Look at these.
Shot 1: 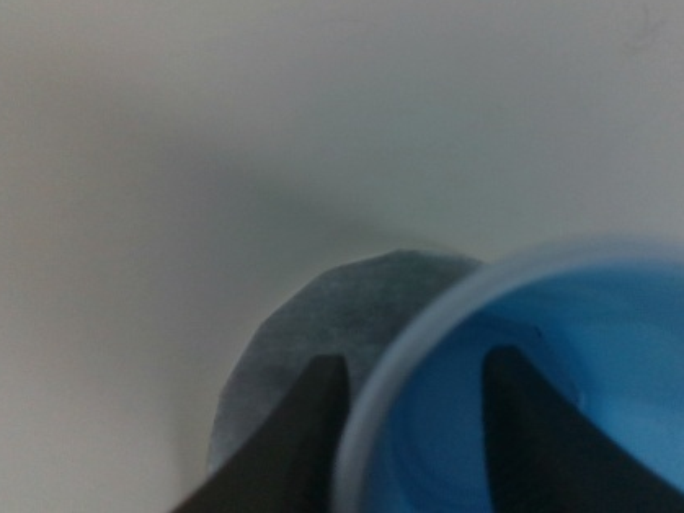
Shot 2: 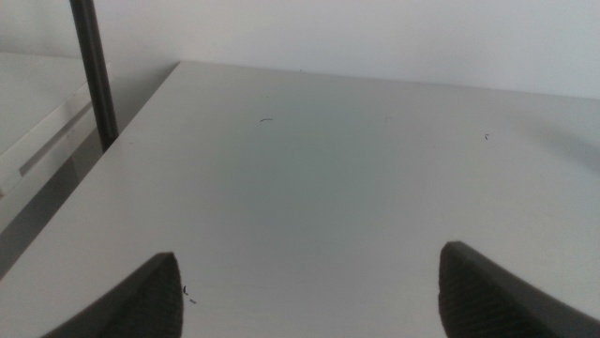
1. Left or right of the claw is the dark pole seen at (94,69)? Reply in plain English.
The dark pole seen at (94,69) lies to the gripper's left.
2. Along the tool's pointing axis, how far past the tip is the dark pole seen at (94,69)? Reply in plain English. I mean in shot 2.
Projected onto the approach axis, the distance from the fingertips to the dark pole seen at (94,69) comes to 30.0 centimeters.
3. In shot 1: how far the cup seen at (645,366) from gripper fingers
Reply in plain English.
The straight-line distance between the gripper tips and the cup seen at (645,366) is 7.6 centimeters.
